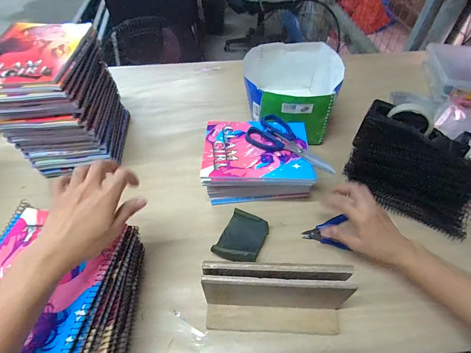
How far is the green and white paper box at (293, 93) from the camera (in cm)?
64.9
